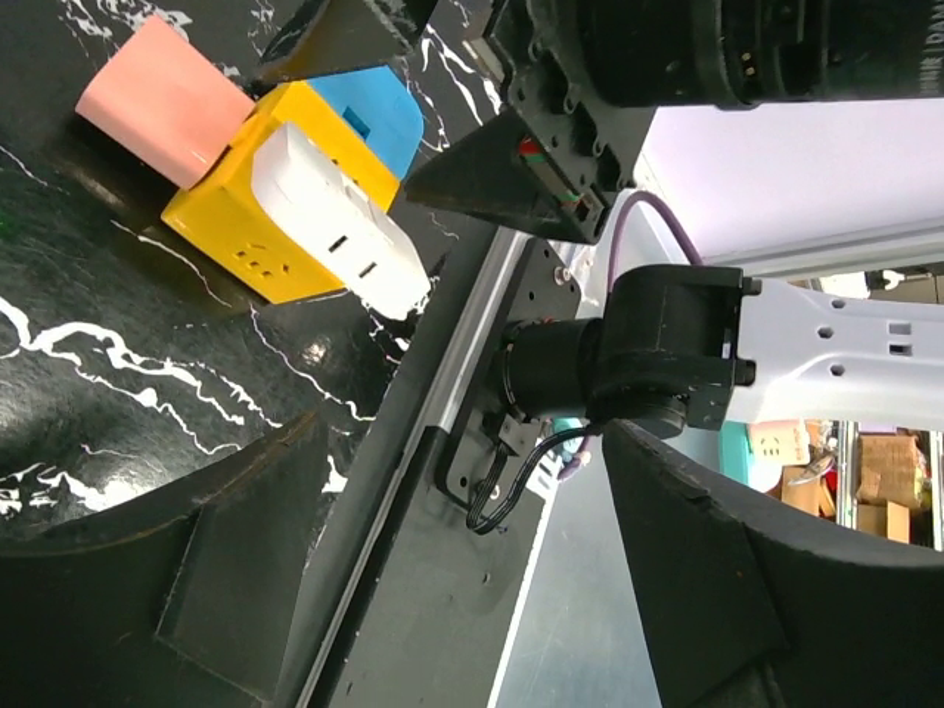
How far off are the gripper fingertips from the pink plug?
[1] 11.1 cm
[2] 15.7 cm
[2] 15.7 cm
